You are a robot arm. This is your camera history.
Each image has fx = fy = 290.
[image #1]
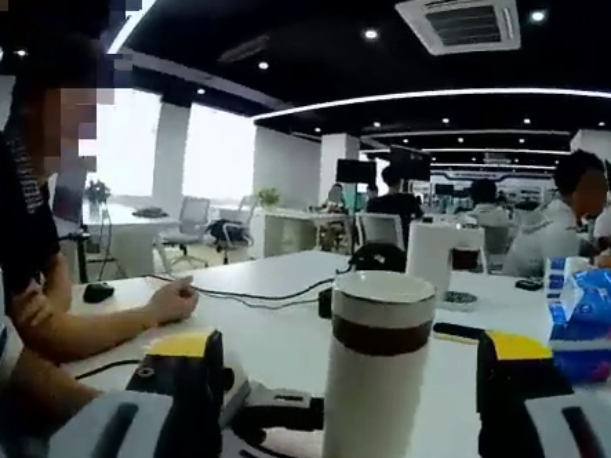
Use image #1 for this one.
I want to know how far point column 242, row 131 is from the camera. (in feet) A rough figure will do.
Approx. 19 feet

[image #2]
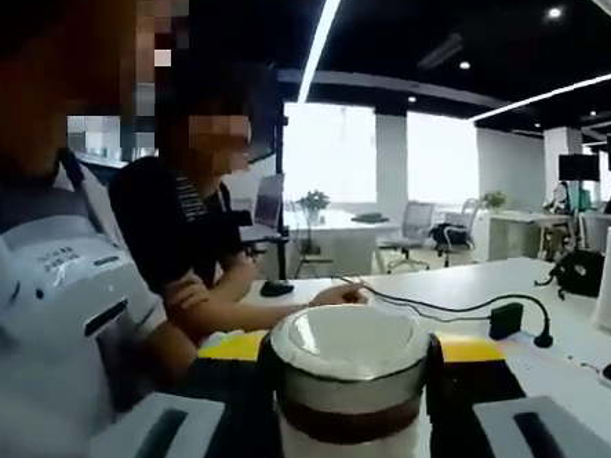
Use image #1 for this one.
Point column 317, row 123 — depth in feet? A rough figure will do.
Approx. 20 feet

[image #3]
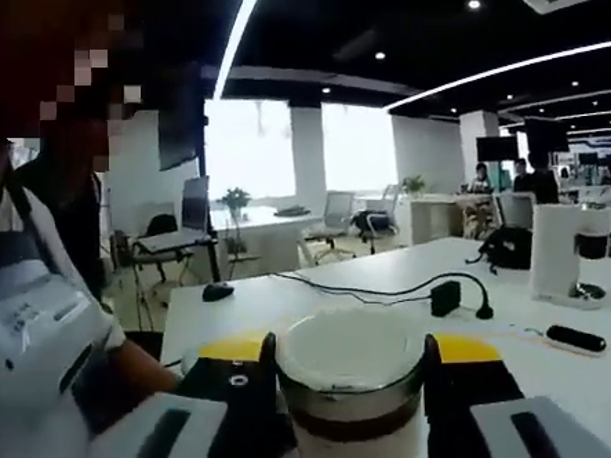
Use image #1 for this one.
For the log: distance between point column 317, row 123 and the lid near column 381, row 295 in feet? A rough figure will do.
Approx. 21 feet

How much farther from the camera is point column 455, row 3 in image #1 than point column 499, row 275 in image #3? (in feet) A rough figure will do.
3 feet

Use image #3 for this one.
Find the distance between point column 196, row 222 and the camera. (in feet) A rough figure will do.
Approx. 4 feet

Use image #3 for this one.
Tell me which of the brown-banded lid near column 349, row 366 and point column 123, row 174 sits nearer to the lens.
The brown-banded lid near column 349, row 366

